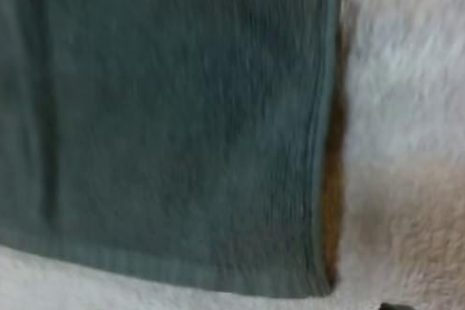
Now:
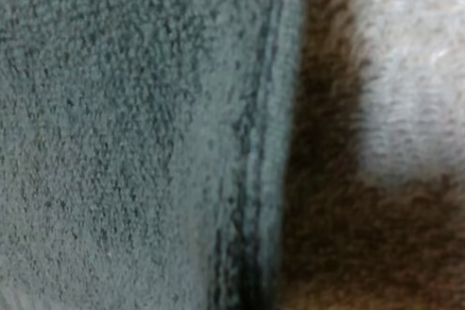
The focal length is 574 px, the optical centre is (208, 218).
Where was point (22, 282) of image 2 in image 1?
[81, 250]
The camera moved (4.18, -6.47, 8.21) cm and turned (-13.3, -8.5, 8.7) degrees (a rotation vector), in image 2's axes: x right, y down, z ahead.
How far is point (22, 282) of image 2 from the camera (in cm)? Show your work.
In image 1: (81, 250)
Lens distortion: small
Corrected for the turn = (81, 250) rotated by (13.3, 8.5, -8.7) degrees = (163, 129)
Disparity in y = 129 − 282 = -153 px
Pixels from centre = 129 − 218 = -89 px
Depth = (focal length × move down − pixels from centre × move ahead) ÷ disparity = (574 × (-6.47) − (-89) × 8.21) ÷ (-153) = (-3713.78 − (-730.69)) ÷ (-153) = -2983.09 ÷ (-153) = 19.5 cm
